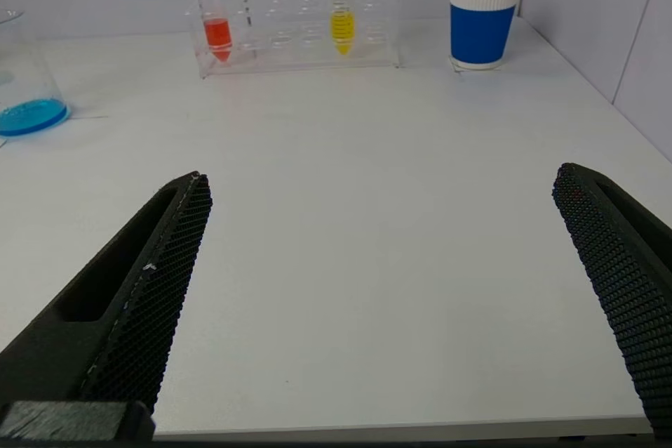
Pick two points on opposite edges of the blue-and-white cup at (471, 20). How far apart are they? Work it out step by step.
Physical size ≈ 6.4 cm
Edge pixels: (450, 20), (511, 20)
Size in pixels = 511 − 450 = 61 px
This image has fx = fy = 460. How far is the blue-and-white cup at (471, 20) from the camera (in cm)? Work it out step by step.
Depth = focal length × physical size ÷ size in pixels = 460 × 6.4 ÷ 61 = 48.3 cm
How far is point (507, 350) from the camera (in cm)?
24.2
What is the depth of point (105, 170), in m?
0.396
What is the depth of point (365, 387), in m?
0.230
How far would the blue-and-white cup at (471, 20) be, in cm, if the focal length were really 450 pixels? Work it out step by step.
Depth = focal length × physical size ÷ size in pixels = 450 × 6.4 ÷ 61 = 47.2 cm
